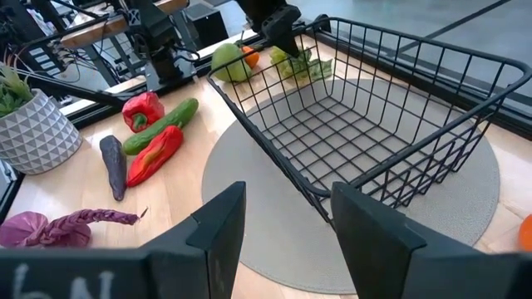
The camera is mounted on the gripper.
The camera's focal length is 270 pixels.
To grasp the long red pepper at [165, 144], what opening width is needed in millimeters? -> ~38 millimetres
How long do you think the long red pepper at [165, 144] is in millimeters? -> ~120 millimetres
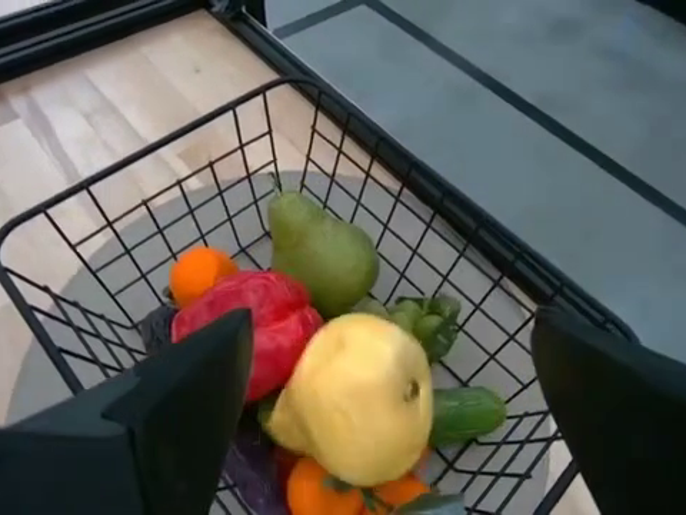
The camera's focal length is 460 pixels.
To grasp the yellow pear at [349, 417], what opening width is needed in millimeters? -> ~73 millimetres
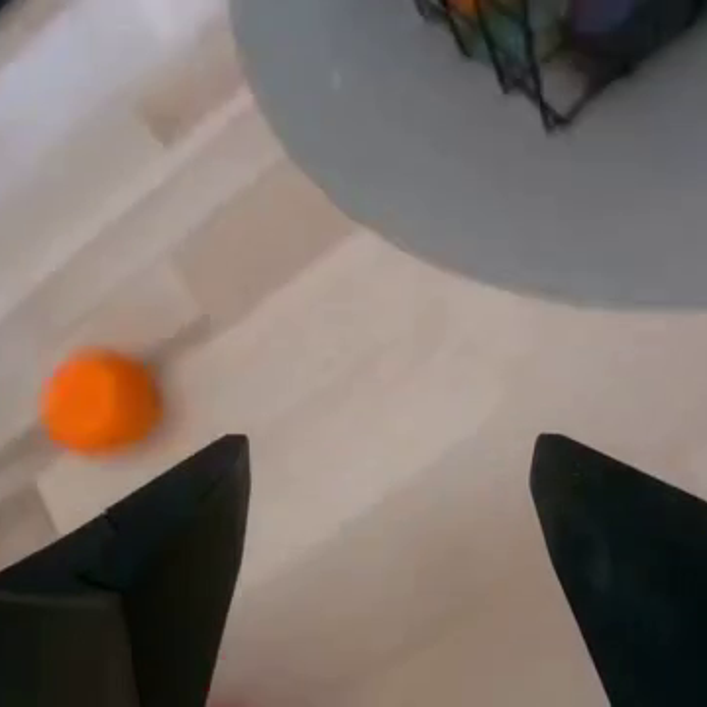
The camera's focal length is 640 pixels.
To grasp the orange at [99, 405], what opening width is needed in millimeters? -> ~44 millimetres
